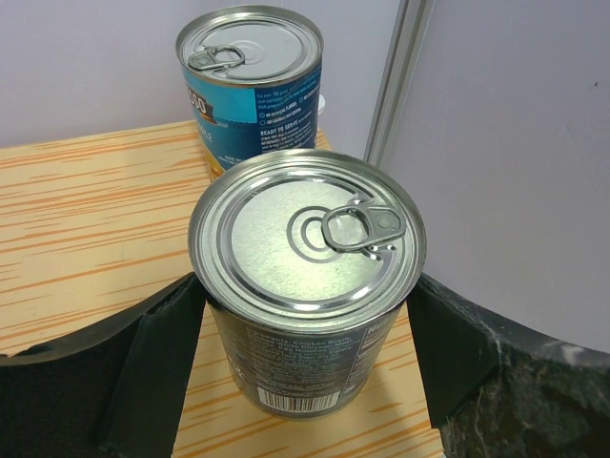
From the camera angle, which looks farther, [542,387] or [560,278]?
[560,278]

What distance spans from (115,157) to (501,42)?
385mm

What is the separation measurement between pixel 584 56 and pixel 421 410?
12.41 inches

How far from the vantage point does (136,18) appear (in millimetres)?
370

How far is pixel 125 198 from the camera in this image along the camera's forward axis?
281 millimetres

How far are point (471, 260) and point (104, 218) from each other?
17.02 inches

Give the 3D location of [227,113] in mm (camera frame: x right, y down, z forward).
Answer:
(-45, -66, 205)

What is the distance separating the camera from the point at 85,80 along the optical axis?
396 millimetres

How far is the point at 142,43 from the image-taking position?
1.277ft

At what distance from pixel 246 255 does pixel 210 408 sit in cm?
11.4

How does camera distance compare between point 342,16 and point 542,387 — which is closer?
point 542,387

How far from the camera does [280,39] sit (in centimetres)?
22.3

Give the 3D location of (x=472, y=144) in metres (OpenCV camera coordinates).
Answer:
(0.197, -0.107, 0.447)

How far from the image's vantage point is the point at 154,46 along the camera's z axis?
39.6 centimetres

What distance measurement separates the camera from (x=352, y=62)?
505mm

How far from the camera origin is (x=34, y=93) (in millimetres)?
387

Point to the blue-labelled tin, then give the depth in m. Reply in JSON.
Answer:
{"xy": [250, 71], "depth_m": 0.207}

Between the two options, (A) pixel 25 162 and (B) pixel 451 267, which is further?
(B) pixel 451 267

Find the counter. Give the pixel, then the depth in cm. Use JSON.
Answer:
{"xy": [85, 219], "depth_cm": 26.8}

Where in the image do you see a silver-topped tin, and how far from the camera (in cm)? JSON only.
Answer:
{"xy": [307, 250], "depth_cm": 12.9}
